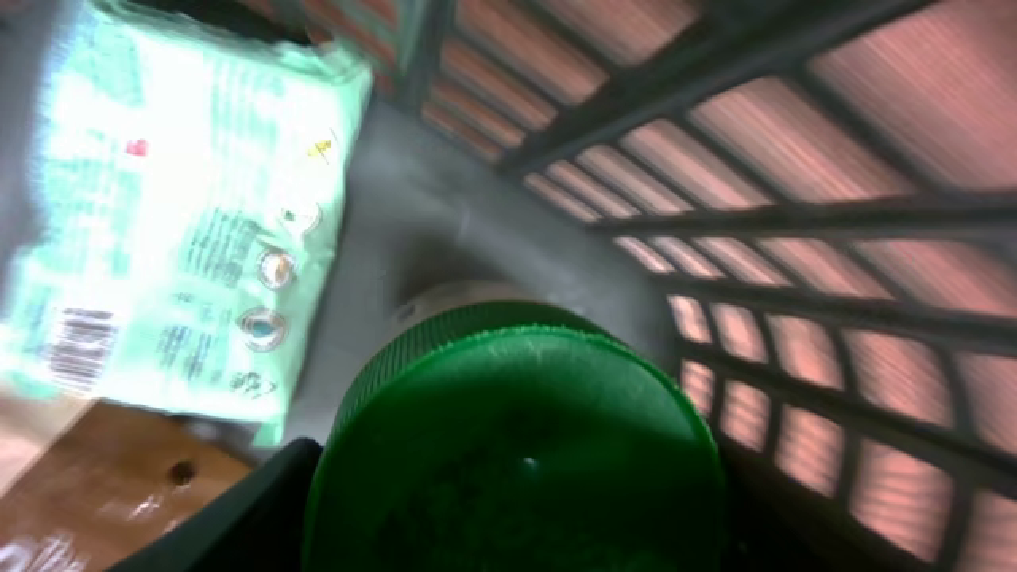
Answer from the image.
**From this vantage point, how far off is the barcode (centimeters)? No need to be exact. Answer in a sentence.**
In this image, the depth of the barcode is roughly 14cm.

